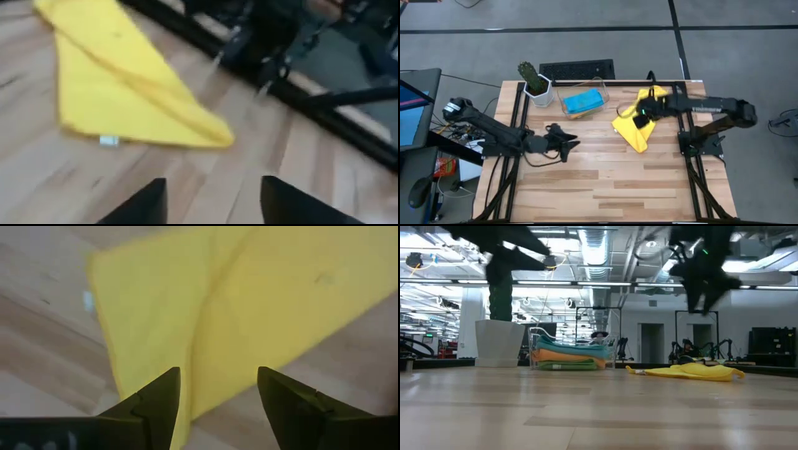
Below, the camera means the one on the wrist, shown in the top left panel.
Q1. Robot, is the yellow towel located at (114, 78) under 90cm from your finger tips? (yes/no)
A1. Yes

